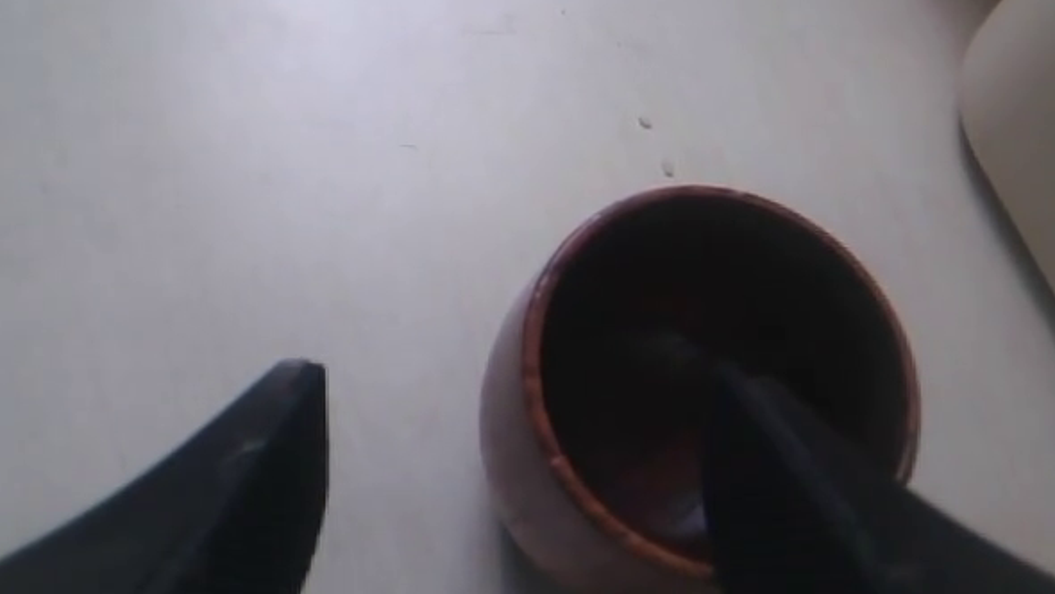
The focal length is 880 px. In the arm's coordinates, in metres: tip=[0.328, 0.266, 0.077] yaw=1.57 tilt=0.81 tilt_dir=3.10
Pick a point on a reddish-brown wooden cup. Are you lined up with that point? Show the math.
Reddish-brown wooden cup: at (574, 505)
Going straight down, the gripper lands at: (510, 454)
Offset right in the image ≈ 0.009 m
Offset up in the image ≈ -0.008 m
Image right, in the arm's axes = (cos(yaw), sin(yaw)) = (cos(1.57), sin(1.57)) = (0.001, 1.000)
Image up, in the arm's axes = (-sin(yaw), cos(yaw)) = (-1.000, 0.001)
Move = offset right × image right + offset up × image up = 0.009 × (0.001, 1.000) + (-0.008) × (-1.000, 0.001) = (0.008, 0.009) m
Goal = tip + move = (0.328, 0.266) + (0.008, 0.009) = (0.336, 0.275) m
Length of the move = √(0.008² + 0.009²) = 0.012 m
Lined up (within 0.02 m)? 0.012 < 0.02, so yes
